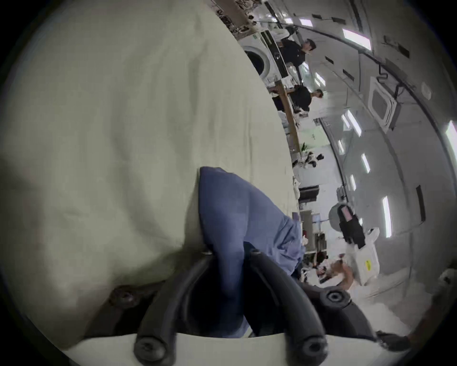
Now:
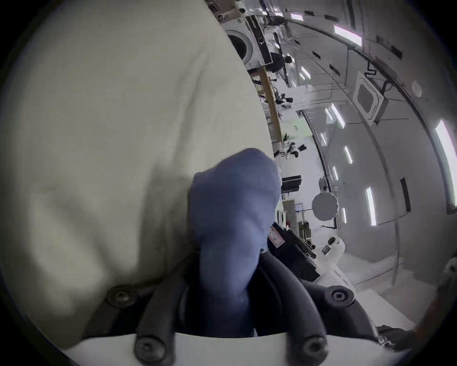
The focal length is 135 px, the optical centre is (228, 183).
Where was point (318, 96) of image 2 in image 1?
[334, 102]
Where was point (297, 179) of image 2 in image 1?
[315, 189]
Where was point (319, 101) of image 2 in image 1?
[335, 108]
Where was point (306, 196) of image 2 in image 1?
[324, 206]
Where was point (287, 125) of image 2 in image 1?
[304, 134]
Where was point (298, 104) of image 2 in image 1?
[315, 112]
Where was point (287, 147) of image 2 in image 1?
[305, 156]
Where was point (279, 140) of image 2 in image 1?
[297, 150]
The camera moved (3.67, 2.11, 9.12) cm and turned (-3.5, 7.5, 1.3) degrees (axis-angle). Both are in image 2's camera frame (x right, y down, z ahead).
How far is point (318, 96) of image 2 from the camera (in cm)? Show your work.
Same point in image 1: (334, 102)
Lens distortion: too large to triangulate
Depth by eye ~ 491.5 cm
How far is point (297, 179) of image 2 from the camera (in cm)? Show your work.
Same point in image 1: (315, 189)
Lens distortion: too large to triangulate
Depth by eye ~ 490.1 cm
